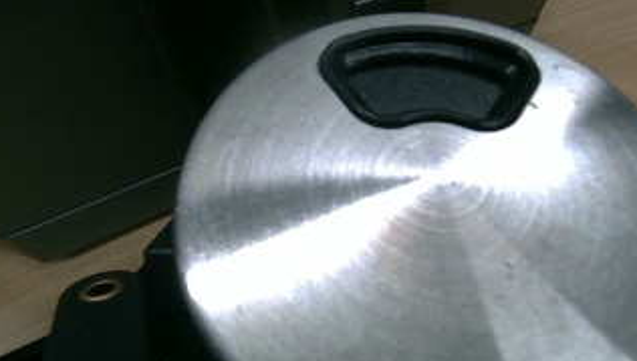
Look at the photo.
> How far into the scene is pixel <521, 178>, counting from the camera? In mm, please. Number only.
70
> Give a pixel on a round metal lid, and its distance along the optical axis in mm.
<442, 236>, 65 millimetres
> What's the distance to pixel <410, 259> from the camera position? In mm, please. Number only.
64
